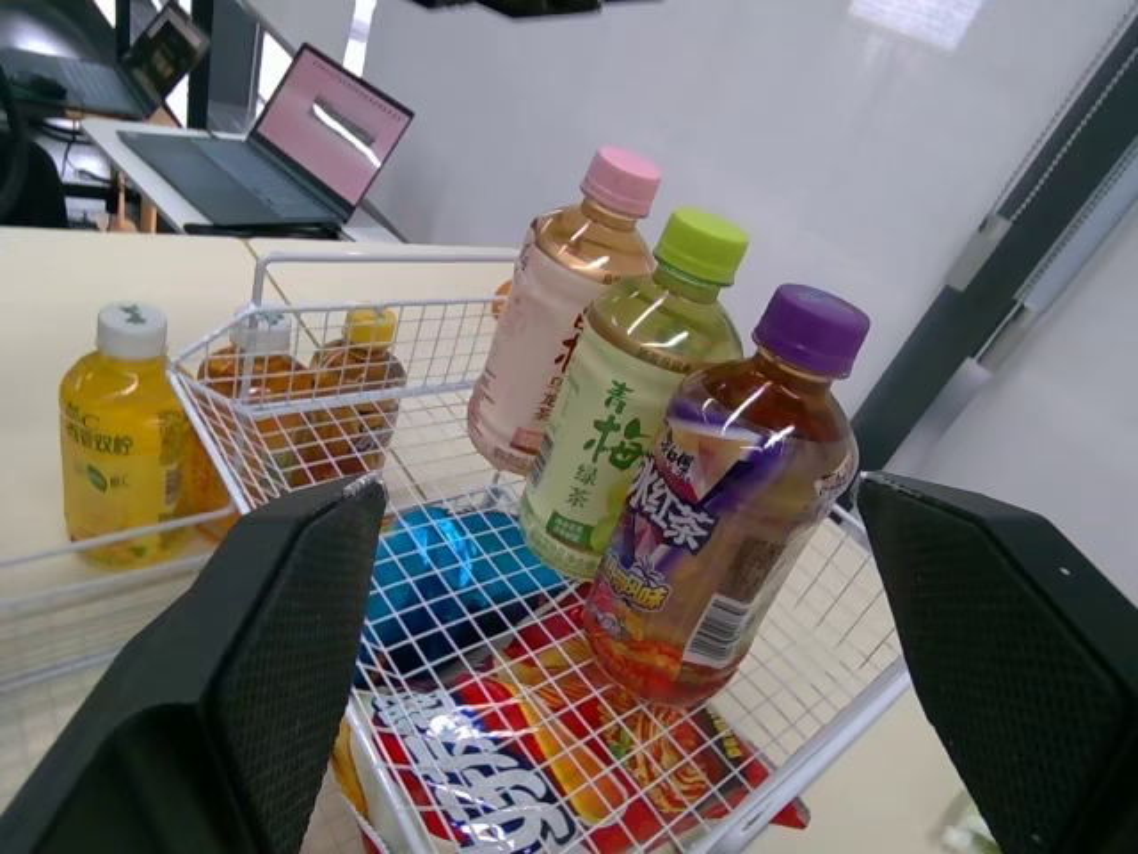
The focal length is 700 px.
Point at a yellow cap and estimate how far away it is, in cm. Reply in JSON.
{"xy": [368, 328], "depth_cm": 40.2}
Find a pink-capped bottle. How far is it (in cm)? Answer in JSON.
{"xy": [587, 248], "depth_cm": 28.7}
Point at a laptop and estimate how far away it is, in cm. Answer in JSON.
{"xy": [322, 141], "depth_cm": 119.3}
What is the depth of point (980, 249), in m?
0.677
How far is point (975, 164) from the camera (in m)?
0.683
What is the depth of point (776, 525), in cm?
21.0
